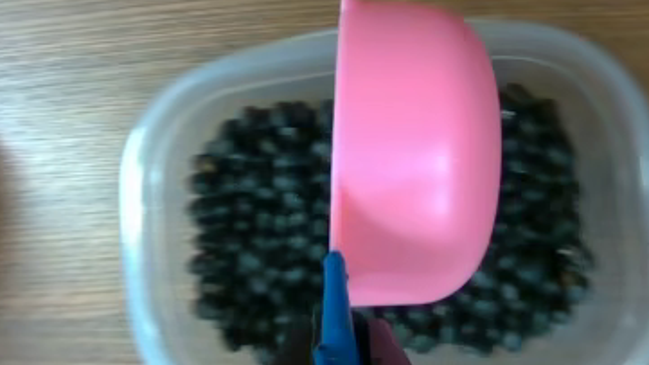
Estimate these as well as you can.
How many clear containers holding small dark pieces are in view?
One
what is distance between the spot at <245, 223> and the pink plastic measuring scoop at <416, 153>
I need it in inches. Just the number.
4.1
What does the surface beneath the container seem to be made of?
Wood
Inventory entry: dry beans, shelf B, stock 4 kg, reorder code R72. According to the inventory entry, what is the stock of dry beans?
4 kg
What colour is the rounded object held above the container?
The rounded object is pink.
